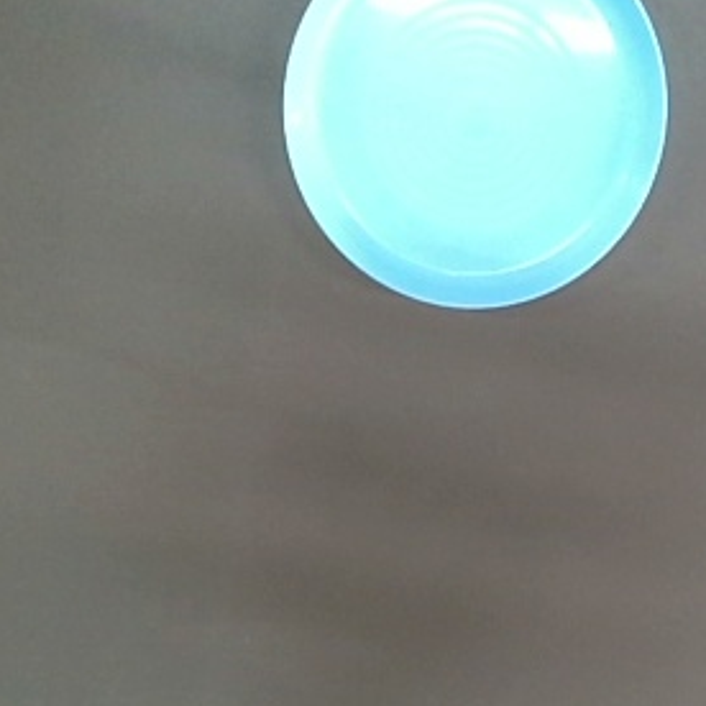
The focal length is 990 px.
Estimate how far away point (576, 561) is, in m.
0.579
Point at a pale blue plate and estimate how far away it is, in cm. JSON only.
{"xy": [474, 108], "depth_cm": 49.0}
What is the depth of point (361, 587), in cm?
58.7
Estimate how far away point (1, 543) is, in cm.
58.2
